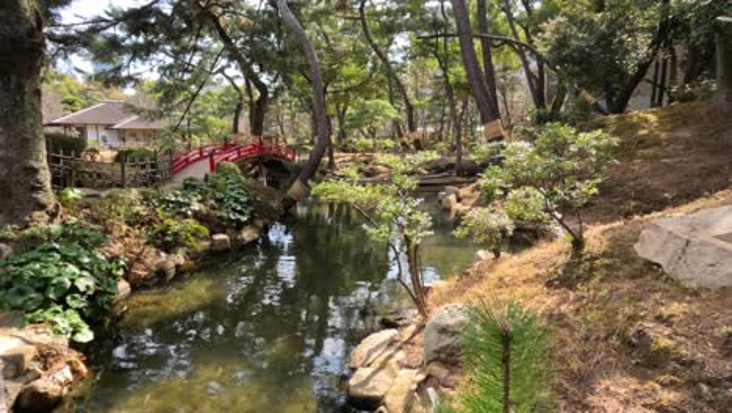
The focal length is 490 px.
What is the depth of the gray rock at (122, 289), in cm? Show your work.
Opposite edges: (122, 277), (119, 301)
Physical size ~ 34.4 cm
Size in pixels = sqrt((122 - 119)**2 + (301 - 277)**2) = 24 px
Depth = focal length * physical size / size in pixels = 490 * 34.4 / 24 = 702.3 cm
